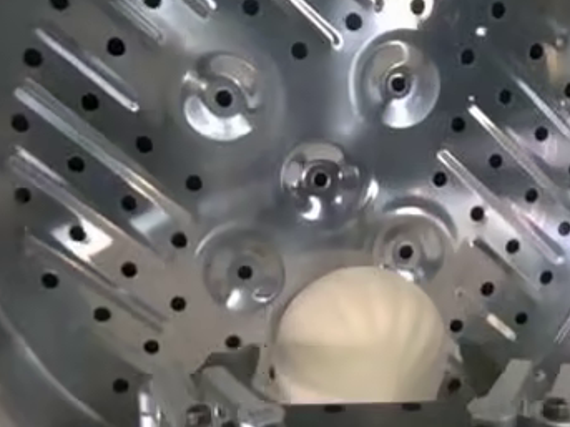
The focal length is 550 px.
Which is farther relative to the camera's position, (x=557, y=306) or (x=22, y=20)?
(x=557, y=306)

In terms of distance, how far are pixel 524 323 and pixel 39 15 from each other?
0.244 meters

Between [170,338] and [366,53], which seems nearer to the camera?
[366,53]

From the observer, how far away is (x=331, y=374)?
22.0cm

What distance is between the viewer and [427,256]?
0.246 meters

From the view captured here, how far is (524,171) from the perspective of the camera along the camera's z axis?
0.232m

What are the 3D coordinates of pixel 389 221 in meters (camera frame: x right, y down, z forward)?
(0.046, 0.004, 0.238)

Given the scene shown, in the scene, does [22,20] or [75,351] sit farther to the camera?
[75,351]

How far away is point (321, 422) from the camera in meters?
0.160

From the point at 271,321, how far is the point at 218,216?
0.200 feet

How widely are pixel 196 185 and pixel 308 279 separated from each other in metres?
0.066

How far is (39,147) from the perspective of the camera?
221 millimetres

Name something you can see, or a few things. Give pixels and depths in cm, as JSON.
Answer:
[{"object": "tray", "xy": [311, 122], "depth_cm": 22.7}, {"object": "baozi", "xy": [358, 333], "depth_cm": 22.3}]

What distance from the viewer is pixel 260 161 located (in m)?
0.228

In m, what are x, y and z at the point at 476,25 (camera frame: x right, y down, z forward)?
(0.080, -0.078, 0.223)

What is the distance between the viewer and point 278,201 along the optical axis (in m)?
0.232

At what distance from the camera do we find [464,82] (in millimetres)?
226

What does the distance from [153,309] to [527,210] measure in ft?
0.558
